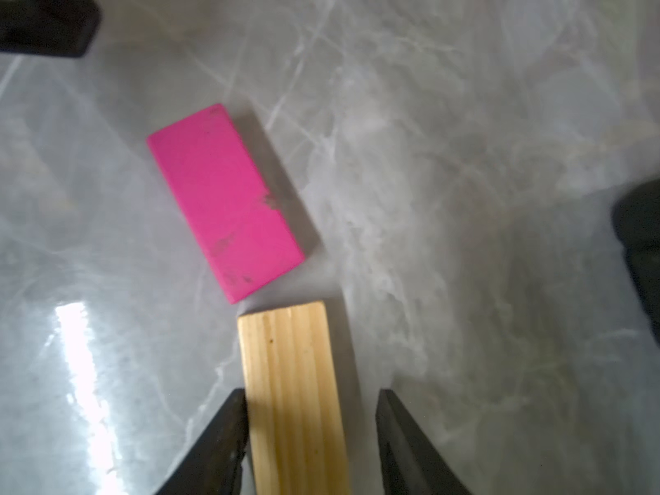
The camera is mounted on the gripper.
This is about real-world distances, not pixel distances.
Tell me the distance between the spot at [547, 280] and the spot at [625, 291]. Tell me briefly.
Answer:
Estimated: 0.039 metres.
Estimate the camera's range to the spot at [342, 77]. Answer in a sentence.
Answer:
The spot at [342, 77] sits about 0.121 metres away.
By how much does the camera's distance to the spot at [625, 291] exceed its distance to the spot at [340, 327]? Tell me briefly.
Answer:
0.025 metres, approximately.
Say the depth of the spot at [522, 262]. Answer in a sentence.
Answer:
It's 0.125 metres away.
How far from the camera would you say the spot at [536, 81] is? Answer in a sentence.
Answer:
Its depth is about 0.139 metres.
